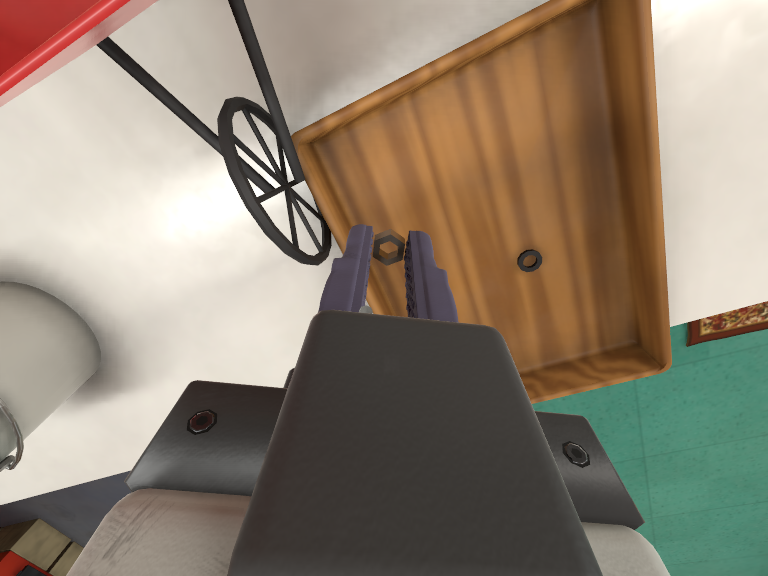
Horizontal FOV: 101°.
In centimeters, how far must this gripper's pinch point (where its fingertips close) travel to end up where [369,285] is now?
12.2

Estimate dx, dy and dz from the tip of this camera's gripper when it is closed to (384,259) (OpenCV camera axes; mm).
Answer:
(-2, 9, -1)

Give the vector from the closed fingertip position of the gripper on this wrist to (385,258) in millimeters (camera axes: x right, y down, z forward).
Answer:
(-2, 8, -2)

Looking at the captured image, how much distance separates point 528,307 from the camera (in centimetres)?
32.6

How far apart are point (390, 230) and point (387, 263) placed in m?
0.017

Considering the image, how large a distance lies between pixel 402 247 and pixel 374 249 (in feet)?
0.047

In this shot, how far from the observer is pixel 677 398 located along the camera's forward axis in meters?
1.547

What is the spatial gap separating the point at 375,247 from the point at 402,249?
1.4cm

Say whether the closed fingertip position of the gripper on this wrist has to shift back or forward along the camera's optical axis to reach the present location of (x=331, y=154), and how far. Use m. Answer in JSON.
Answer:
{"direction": "forward", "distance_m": 0.106}

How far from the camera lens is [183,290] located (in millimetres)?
354

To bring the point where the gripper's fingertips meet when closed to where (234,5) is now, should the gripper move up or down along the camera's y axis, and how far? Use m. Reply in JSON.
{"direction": "up", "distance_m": 0.121}

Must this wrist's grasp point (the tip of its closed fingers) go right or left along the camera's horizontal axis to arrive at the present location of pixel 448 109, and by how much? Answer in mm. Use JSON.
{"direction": "right", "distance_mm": 48}

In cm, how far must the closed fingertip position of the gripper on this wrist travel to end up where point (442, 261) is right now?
15.3

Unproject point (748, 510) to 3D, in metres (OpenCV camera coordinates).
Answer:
(2.159, 1.318, 1.889)

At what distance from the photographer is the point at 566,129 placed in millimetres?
253

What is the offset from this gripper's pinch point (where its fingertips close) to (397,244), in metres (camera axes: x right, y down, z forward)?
(0.004, 0.002, -0.006)

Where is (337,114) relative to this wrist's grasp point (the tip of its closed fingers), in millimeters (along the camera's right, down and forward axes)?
(-35, -97, 54)

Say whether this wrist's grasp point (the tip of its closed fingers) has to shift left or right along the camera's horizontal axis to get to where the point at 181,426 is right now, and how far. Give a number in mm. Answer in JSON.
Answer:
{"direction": "left", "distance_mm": 37}

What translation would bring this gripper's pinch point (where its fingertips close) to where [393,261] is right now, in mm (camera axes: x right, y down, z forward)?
(2, 10, -1)

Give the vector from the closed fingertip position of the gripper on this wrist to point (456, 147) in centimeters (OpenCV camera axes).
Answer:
(5.7, -9.2, 9.7)
